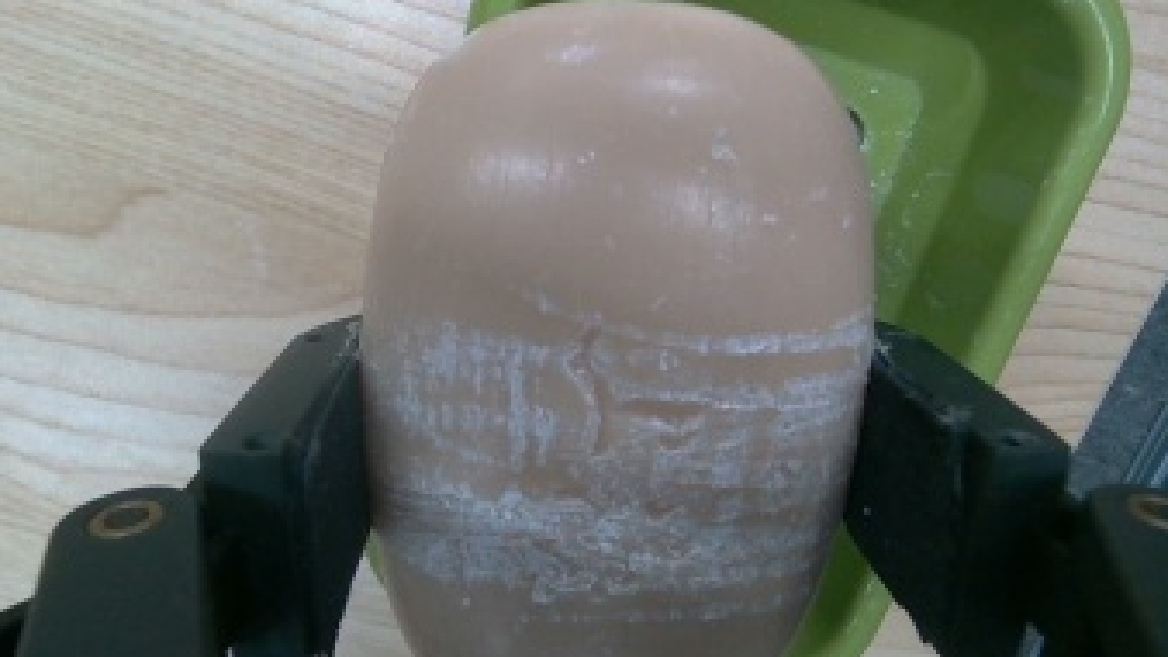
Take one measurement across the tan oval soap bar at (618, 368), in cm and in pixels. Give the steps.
Physical size ≈ 5.5 cm
Edge pixels: (364, 368), (865, 368)
Apparent size = 865 − 364 = 501 px
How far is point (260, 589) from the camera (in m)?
0.070
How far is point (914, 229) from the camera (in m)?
0.136
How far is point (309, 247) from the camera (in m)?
0.149
